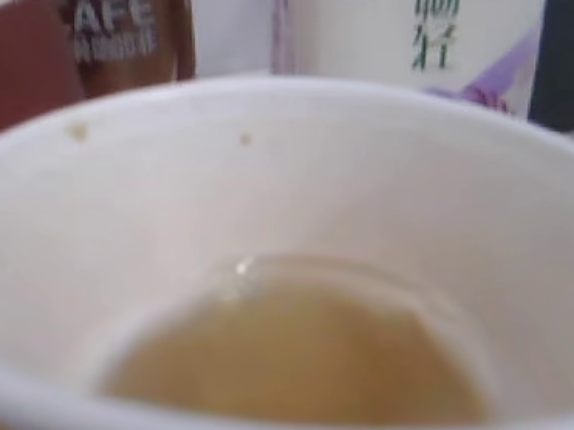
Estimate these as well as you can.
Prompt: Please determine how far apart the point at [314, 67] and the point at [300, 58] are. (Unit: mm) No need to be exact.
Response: 4

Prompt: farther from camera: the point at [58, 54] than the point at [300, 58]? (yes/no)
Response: no

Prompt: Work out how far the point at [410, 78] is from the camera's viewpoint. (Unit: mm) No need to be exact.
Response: 160

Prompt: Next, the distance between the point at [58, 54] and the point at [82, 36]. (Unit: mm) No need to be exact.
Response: 84

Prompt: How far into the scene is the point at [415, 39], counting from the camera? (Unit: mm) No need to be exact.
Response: 157

